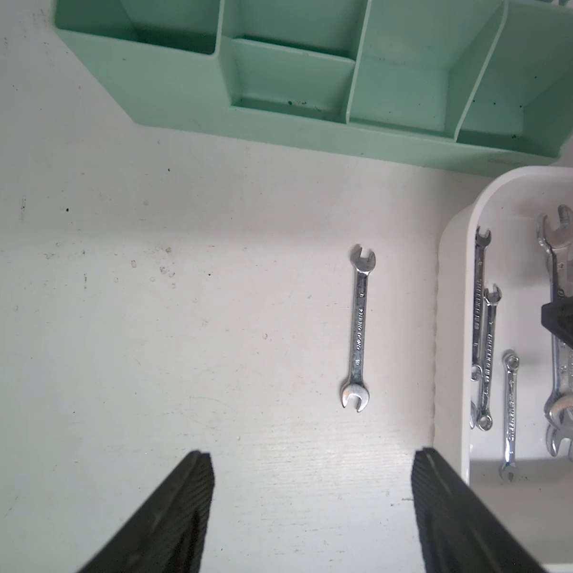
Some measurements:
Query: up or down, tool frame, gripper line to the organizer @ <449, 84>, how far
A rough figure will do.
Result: 10 centimeters up
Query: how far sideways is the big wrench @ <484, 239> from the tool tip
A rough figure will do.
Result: 14 centimeters to the right
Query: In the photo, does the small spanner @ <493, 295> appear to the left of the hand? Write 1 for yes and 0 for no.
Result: 0
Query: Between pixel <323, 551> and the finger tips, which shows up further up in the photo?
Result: the finger tips
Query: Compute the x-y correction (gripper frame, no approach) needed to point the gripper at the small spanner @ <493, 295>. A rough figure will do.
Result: 15 centimeters to the right, 4 centimeters down
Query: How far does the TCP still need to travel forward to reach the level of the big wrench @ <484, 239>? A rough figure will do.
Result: 20 centimeters
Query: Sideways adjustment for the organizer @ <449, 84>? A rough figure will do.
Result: 10 centimeters to the right
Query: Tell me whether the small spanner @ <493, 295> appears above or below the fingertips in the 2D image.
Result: above
